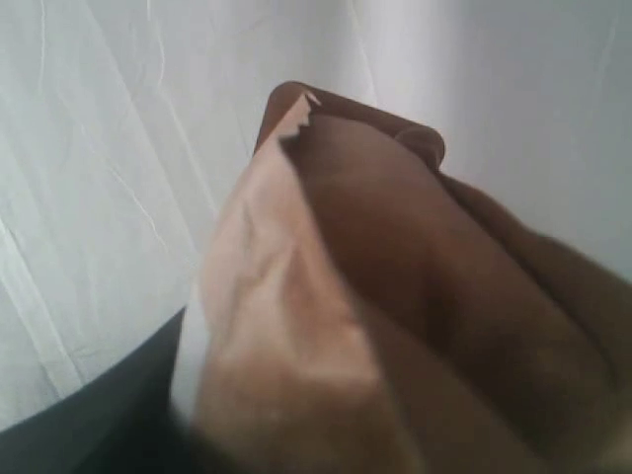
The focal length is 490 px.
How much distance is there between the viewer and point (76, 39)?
1.792ft

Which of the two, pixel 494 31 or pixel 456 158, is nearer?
pixel 494 31

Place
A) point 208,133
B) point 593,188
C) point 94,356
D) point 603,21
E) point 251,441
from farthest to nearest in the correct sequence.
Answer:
1. point 94,356
2. point 208,133
3. point 593,188
4. point 603,21
5. point 251,441

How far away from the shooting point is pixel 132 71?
53.7 cm

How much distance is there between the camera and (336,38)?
0.454m

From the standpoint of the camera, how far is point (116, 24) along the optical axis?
1.716 ft

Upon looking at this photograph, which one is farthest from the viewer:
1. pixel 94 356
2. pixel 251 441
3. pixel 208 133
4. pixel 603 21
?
pixel 94 356

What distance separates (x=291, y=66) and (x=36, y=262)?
0.478 metres

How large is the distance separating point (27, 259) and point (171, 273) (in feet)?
0.776

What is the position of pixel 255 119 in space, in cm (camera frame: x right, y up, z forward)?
(-6.3, 10.2, 51.2)

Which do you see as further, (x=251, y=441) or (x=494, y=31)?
(x=494, y=31)

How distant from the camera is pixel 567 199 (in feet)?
1.419

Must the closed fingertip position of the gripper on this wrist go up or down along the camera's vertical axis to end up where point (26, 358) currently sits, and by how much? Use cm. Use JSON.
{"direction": "down", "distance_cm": 19.1}

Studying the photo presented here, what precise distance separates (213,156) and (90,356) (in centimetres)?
39.3

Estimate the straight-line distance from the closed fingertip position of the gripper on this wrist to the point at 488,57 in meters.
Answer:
0.365

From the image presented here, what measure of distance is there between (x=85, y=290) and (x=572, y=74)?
2.087 feet

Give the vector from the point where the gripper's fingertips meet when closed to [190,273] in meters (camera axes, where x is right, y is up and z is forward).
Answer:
(-0.157, -0.039, 0.494)

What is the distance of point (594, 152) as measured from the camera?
411 mm

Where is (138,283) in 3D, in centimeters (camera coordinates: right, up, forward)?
(-23.3, -8.9, 64.6)

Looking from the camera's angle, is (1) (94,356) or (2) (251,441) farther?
(1) (94,356)

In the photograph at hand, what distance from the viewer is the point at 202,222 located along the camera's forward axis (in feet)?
1.906

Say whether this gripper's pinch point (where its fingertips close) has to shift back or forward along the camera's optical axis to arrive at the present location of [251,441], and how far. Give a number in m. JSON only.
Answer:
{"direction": "back", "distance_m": 0.055}

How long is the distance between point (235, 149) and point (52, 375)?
51.0 cm

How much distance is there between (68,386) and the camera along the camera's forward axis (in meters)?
0.761

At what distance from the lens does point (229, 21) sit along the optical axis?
1.576ft

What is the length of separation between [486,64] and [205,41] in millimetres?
272

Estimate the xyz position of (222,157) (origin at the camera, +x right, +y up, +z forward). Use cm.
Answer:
(-10.2, 6.6, 54.1)
